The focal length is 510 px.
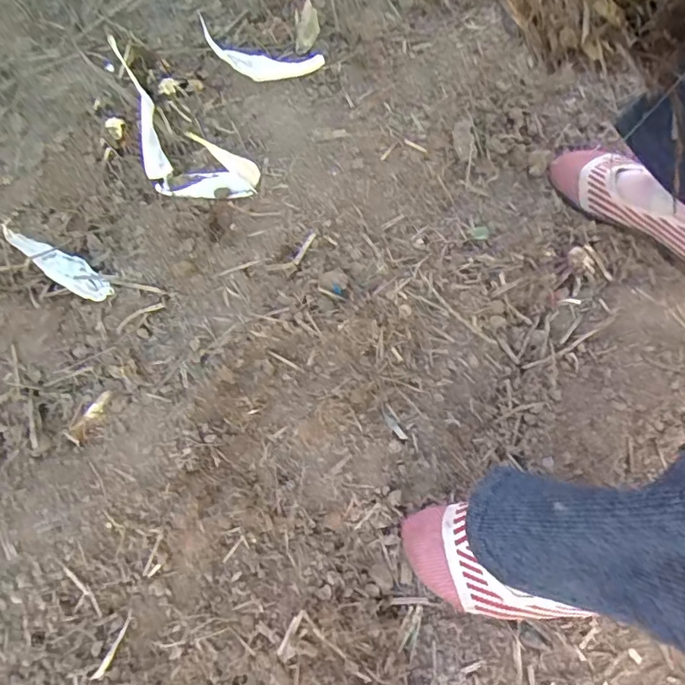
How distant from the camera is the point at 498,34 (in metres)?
0.69

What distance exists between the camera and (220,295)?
22.87 inches

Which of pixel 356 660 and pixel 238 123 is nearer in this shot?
pixel 356 660

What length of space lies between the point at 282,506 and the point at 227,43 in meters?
0.62

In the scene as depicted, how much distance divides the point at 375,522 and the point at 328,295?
244 millimetres

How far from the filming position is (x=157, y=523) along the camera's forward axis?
47.3 cm

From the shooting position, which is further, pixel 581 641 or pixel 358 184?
pixel 358 184

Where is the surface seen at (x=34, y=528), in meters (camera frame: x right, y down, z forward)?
(-0.276, 0.166, 0.461)

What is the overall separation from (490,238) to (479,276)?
51 millimetres

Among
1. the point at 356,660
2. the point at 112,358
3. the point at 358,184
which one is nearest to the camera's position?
the point at 356,660

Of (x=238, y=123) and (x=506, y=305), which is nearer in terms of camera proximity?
(x=506, y=305)

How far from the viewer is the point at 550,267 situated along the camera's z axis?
59.0 centimetres

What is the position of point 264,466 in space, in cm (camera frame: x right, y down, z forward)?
(-7.4, 11.8, 48.6)

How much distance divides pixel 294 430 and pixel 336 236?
9.46 inches

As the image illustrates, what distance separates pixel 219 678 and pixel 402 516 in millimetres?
204

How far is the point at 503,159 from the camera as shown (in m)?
0.65

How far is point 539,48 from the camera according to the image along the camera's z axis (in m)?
0.31

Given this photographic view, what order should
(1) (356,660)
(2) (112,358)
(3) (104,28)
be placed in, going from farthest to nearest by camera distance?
1. (3) (104,28)
2. (2) (112,358)
3. (1) (356,660)

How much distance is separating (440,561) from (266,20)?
727mm

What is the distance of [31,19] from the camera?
0.70 m

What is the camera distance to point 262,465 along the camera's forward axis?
1.597ft

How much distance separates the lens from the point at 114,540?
0.47 metres

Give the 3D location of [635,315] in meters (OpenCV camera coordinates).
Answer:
(0.325, -0.030, 0.571)
